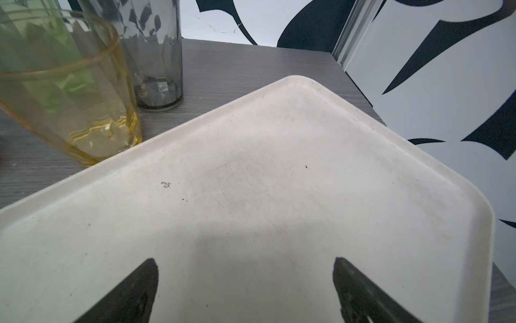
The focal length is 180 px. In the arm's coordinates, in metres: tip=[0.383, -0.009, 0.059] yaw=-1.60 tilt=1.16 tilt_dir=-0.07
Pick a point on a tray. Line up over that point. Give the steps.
Tray: pixel (282, 184)
Going straight down, the gripper lands at: (245, 281)
Error right in the picture ~ 0.034 m
Error up in the picture ~ 0.078 m
Picture right, in the arm's axes = (cos(yaw), sin(yaw)) = (cos(-1.60), sin(-1.60)) = (-0.029, -1.000)
Picture up, in the arm's axes = (-sin(yaw), cos(yaw)) = (1.000, -0.029)
Move = error right * picture right + error up * picture up = 0.034 * (-0.029, -1.000) + 0.078 * (1.000, -0.029) = (0.077, -0.036) m
Goal = tip + move = (0.383, -0.009) + (0.077, -0.036) = (0.460, -0.045) m
Distance to move = sqrt(0.077**2 + (-0.036)**2) = 0.085 m
Lined up before the move (within 0.02 m)? 0.085 >= 0.02, so no
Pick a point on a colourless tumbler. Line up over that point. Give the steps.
Colourless tumbler: pixel (144, 20)
Going straight down, the gripper lands at: (245, 281)
Error right in the picture ~ -0.097 m
Error up in the picture ~ 0.157 m
Picture right, in the arm's axes = (cos(yaw), sin(yaw)) = (cos(-1.60), sin(-1.60)) = (-0.029, -1.000)
Picture up, in the arm's axes = (-sin(yaw), cos(yaw)) = (1.000, -0.029)
Move = error right * picture right + error up * picture up = -0.097 * (-0.029, -1.000) + 0.157 * (1.000, -0.029) = (0.160, 0.092) m
Goal = tip + move = (0.383, -0.009) + (0.160, 0.092) = (0.543, 0.083) m
Distance to move = sqrt(0.160**2 + 0.092**2) = 0.185 m
Lined up before the move (within 0.02 m)? 0.185 >= 0.02, so no
